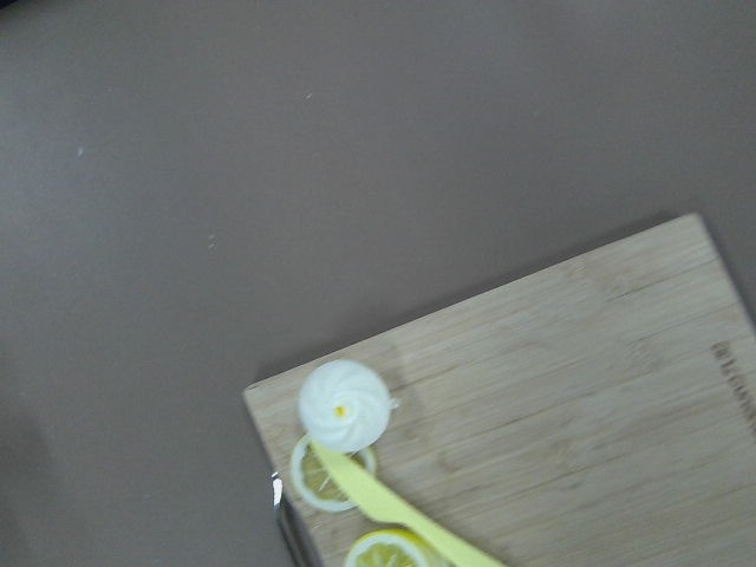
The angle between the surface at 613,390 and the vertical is 90 degrees.
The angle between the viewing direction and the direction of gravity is 6 degrees.
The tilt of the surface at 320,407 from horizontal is 22 degrees.
